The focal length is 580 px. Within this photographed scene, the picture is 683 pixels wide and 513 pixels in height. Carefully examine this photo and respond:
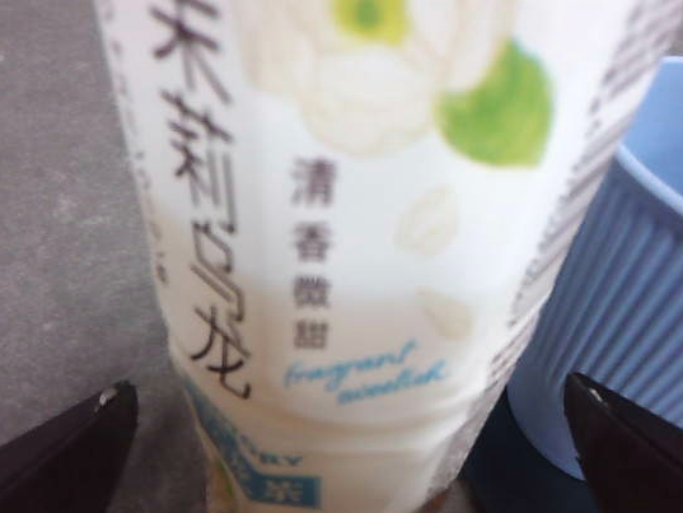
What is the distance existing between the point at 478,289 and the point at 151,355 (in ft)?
0.529

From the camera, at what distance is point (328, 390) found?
0.075 m

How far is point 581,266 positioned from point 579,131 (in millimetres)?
89

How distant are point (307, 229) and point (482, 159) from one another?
0.018 metres

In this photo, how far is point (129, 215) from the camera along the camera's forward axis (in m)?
0.245

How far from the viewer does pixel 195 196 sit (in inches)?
2.46

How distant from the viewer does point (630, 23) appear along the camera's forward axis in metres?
0.047

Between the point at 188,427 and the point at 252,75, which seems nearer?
the point at 252,75

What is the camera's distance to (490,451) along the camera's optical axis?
0.181 m

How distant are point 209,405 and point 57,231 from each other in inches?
6.85

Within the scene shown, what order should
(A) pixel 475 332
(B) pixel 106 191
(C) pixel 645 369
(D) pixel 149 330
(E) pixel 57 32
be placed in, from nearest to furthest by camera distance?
(A) pixel 475 332
(C) pixel 645 369
(D) pixel 149 330
(B) pixel 106 191
(E) pixel 57 32

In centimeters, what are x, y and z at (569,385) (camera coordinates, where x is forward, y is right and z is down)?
(11.8, 4.7, 2.6)

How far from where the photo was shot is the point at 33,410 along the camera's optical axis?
0.184m

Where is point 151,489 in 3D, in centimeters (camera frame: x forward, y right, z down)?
(17.0, -5.5, 6.8)

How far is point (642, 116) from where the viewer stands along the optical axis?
150mm

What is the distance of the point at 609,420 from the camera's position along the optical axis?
0.101 meters

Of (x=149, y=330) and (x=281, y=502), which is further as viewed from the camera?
(x=149, y=330)

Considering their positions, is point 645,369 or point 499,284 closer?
point 499,284

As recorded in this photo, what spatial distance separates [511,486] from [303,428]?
116mm

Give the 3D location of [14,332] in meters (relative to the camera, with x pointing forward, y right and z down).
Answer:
(0.202, -0.112, 0.026)

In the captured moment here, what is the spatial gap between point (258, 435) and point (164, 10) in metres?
0.062

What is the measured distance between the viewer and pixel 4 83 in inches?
11.84

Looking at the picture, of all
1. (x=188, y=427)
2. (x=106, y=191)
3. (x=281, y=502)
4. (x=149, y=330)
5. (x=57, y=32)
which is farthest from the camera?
(x=57, y=32)
